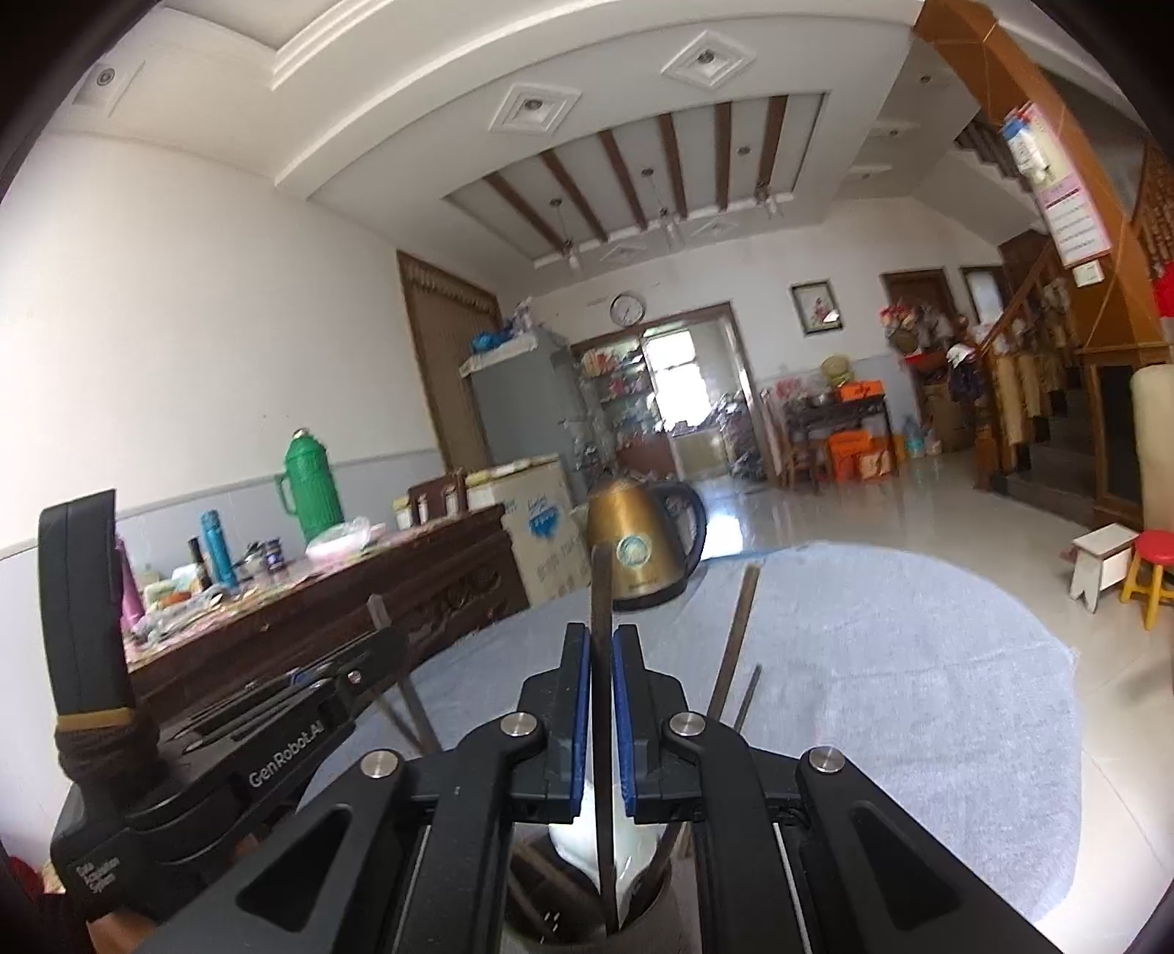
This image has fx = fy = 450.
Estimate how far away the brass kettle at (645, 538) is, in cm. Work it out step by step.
True span: about 20.0 cm
Edge pixels: (640, 608), (649, 484)
Apparent span = sqrt((649 - 640)^2 + (608 - 484)^2) = 124 px
Depth = focal length * true span / apparent span = 450 * 20.0 / 124 = 72.6 cm
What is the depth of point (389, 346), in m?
2.327
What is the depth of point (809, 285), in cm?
394.8
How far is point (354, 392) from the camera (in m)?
2.002
